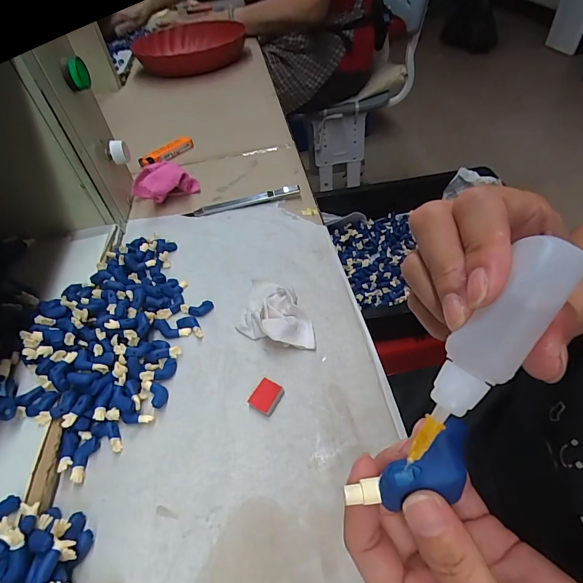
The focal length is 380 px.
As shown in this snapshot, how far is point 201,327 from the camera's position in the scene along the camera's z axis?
0.324m

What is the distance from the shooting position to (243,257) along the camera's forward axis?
0.376 m

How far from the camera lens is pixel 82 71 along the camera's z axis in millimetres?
354

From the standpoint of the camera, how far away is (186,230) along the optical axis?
0.417 metres

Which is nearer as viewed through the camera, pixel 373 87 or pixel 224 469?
pixel 224 469

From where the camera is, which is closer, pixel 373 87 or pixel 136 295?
pixel 136 295

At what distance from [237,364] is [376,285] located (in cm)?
40.2

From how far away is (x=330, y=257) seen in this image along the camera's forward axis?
0.365m

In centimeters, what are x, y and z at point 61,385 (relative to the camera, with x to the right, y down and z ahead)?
(-16.4, 6.7, 27.0)

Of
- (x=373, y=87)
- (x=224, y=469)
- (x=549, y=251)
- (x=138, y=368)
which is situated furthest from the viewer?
(x=373, y=87)

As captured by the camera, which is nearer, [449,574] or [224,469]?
[449,574]

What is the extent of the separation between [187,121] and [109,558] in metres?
0.818

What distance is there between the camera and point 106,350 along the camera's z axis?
0.288 meters

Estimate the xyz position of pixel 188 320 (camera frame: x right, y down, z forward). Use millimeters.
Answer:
(-88, 25, 324)

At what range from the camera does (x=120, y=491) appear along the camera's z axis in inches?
9.52

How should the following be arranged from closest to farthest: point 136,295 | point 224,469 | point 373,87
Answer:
point 224,469 < point 136,295 < point 373,87

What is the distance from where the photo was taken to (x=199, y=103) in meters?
0.773

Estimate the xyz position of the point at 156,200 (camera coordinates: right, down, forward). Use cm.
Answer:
(-15.8, -10.7, 44.3)

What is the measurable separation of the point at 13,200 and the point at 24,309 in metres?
0.125

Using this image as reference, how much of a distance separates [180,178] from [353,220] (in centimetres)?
38.3

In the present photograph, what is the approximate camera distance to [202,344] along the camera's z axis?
312 millimetres

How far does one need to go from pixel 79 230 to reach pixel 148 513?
0.299 m

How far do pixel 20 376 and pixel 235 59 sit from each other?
29.08 inches
